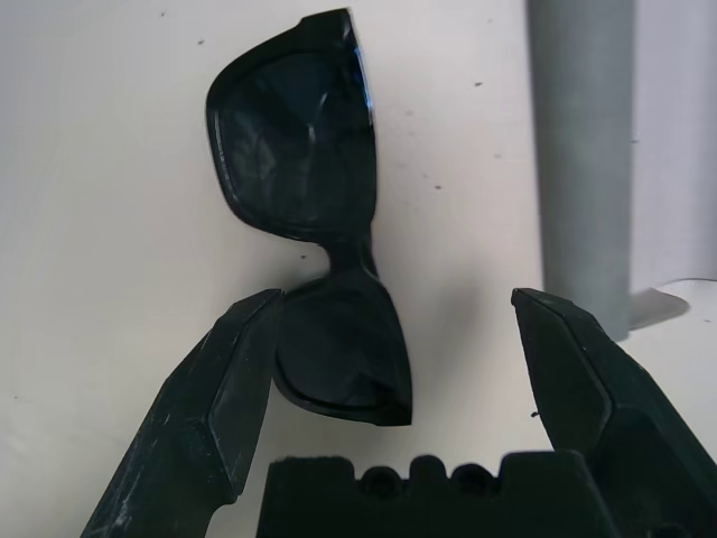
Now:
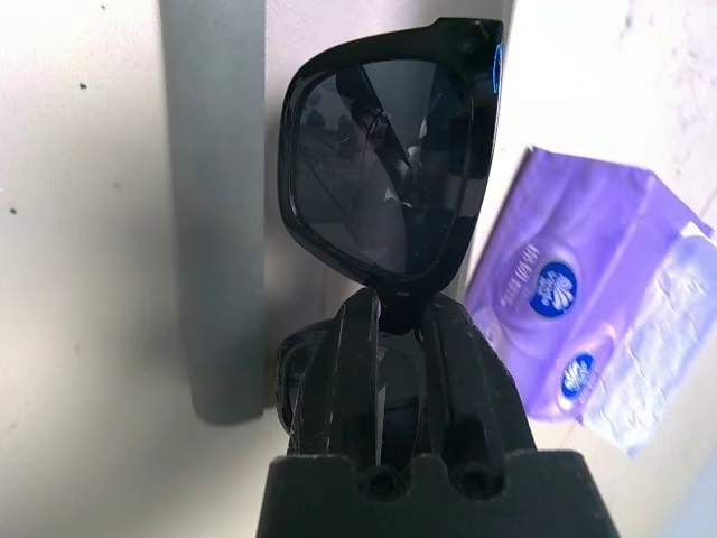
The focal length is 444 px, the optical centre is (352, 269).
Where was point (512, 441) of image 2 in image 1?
on the gripper
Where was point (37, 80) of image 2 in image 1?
[460, 88]
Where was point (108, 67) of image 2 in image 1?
[500, 66]
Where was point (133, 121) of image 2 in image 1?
[516, 103]
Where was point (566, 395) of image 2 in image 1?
out of view
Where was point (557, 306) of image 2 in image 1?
out of view
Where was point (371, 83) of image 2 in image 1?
moved
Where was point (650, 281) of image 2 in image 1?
out of view
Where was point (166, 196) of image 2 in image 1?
[536, 159]
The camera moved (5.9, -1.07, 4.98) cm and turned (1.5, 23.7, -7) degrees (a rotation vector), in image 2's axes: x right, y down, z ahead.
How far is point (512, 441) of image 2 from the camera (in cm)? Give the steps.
Match in image 1: it moves with the camera, so can't triangulate
Estimated depth ≈ 7.5 cm
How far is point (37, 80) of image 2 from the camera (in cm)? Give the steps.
Match in image 1: (460, 88)
Lens distortion: small
Without the rotation = (460, 88) rotated by (-1.5, -23.7, 7) degrees = (294, 108)
Parallax in x = 294 − 37 = 257 px
Pixels from centre = 294 − 352 = -58 px
Depth = (focal length × move right − pixels from centre × move ahead) / parallax = (444 × 5.9 − (-58) × 4.98) / 257 = (2619.6 − (-288.84)) / 257 = 2908.44 / 257 = 11.3 cm
